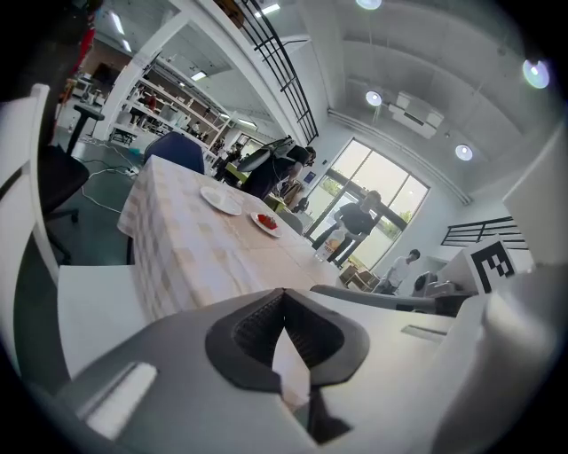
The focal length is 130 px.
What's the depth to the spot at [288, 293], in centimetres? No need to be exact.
10 centimetres
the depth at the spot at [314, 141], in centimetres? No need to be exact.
467 centimetres
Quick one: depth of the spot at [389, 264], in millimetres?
3613 millimetres
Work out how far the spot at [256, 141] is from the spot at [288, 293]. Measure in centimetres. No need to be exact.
588 centimetres
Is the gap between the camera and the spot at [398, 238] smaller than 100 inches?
no
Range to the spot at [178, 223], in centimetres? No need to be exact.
20 centimetres
